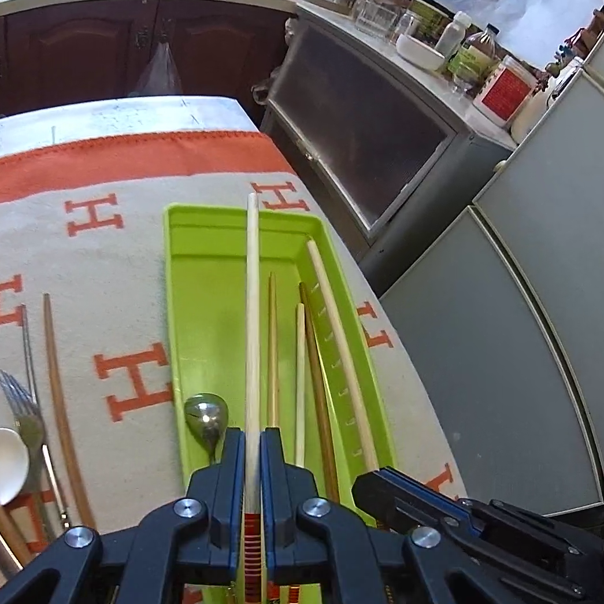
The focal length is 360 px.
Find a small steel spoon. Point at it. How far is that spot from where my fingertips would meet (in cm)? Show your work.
Where the fingertips would meet: at (253, 433), depth ≈ 13.1 cm
Small steel spoon: at (206, 411), depth ≈ 20.7 cm
Forward = object depth − fingertip depth = 20.7 − 13.1 = 7.6 cm
Right of the fingertips ≈ -2.8 cm
Down from the fingertips ≈ 0.7 cm
Straight-line distance = √(forward² + right² + down²) = √(7.6² + (-2.8)² + 0.7²) = 8.1 cm
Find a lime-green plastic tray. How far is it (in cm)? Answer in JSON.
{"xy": [206, 239], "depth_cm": 25.2}
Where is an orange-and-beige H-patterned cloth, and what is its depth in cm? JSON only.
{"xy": [68, 221], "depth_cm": 25.0}
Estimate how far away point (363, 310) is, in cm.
28.8
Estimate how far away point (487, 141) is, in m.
0.422
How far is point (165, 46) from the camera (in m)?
0.639
